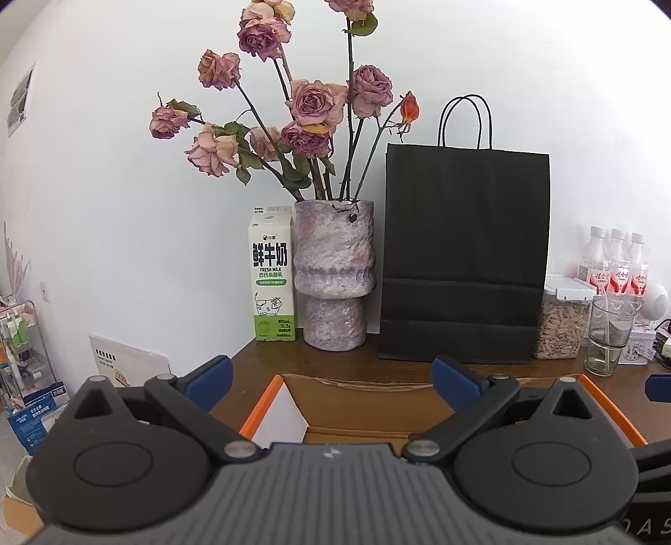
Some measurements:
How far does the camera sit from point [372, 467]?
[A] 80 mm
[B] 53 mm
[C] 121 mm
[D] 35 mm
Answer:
B
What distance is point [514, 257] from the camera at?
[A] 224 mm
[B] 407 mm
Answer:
B
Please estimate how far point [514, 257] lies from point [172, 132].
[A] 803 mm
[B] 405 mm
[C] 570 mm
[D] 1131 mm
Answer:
C
